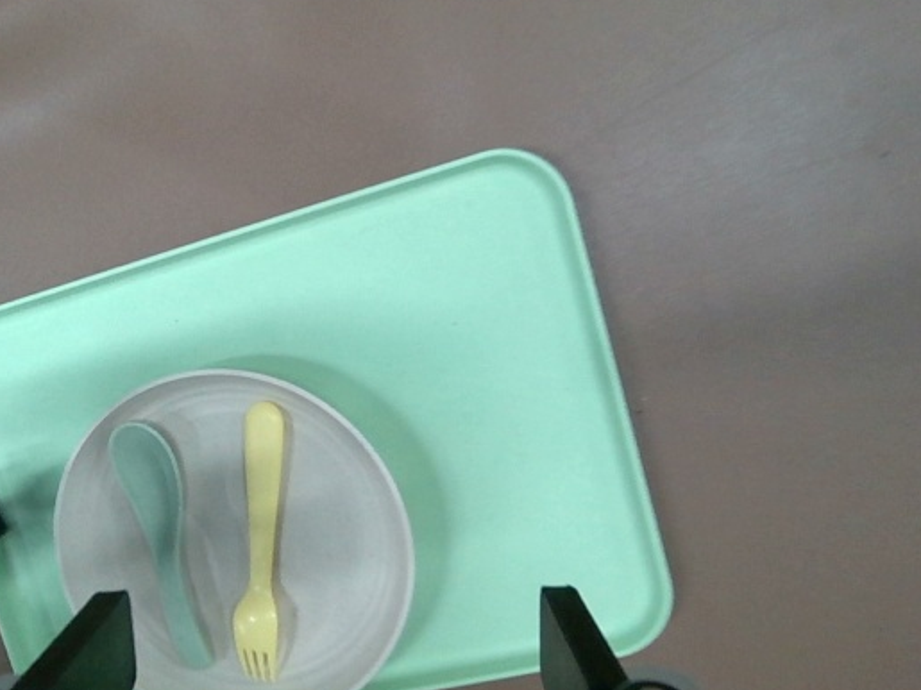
### right of the claw: the fork at pixel (258, 617)? Write 1 for yes and 0 for no.
0

### Which direction, left or right, aligns the end effector with the spoon at pixel (142, 456)?
Left

### How far must I translate sideways so my jaws align with the tray at pixel (424, 301) in centimeters? Round it.
3 centimetres right

### Wrist camera view: which way, up or down, to aim the gripper at the fork at pixel (258, 617)?
Down

### What's the forward offset of the tray at pixel (424, 301) from the fingertips along the tool axis in centimeters? Round it.
20 centimetres

### How far are the gripper fingertips from the plate at pixel (346, 531) in centimeters? Round it.
22 centimetres

